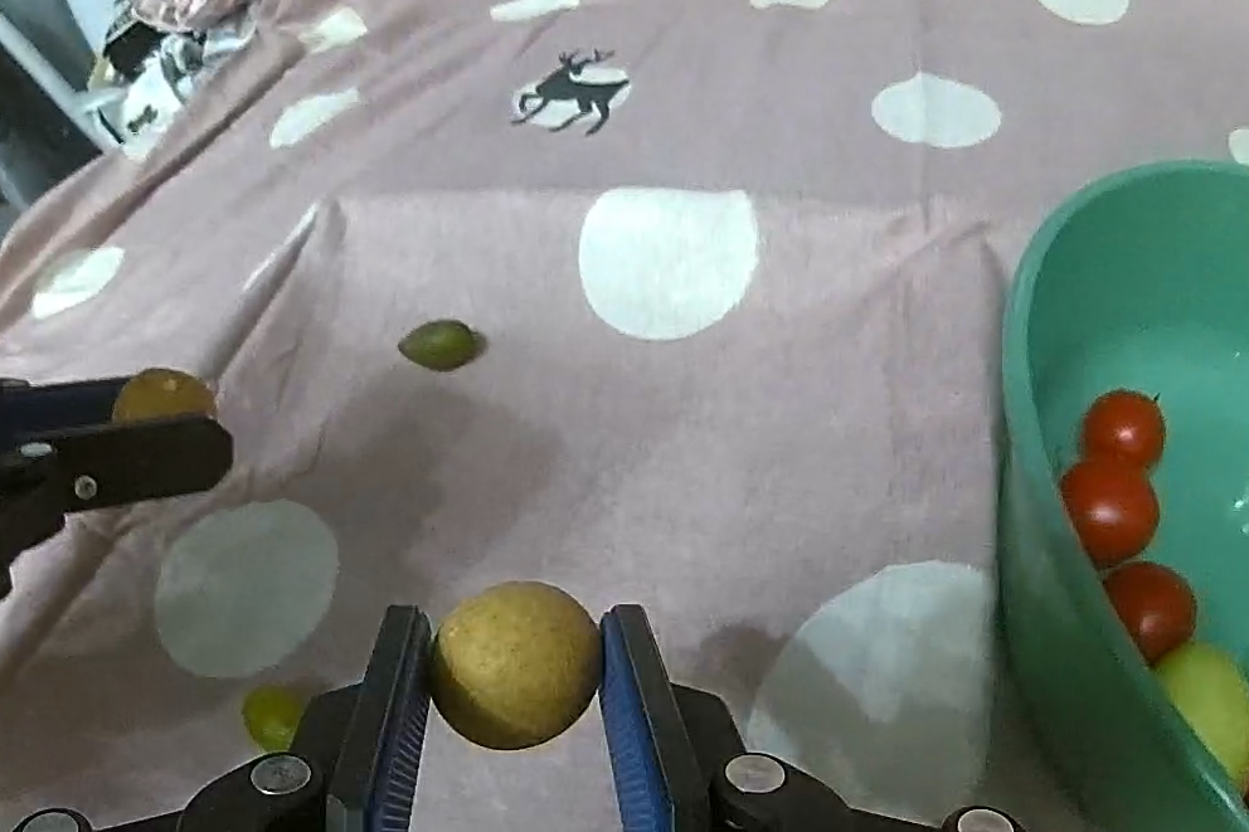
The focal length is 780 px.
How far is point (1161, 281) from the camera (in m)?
0.170
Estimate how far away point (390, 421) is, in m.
0.284
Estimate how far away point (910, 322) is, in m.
0.214
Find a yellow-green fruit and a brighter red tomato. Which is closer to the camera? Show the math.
Yellow-green fruit: pixel (515, 677), depth: about 10.6 cm
Brighter red tomato: pixel (1109, 501), depth: about 15.7 cm
Compare the depths: 10.6 < 15.7
Closer to the camera: yellow-green fruit
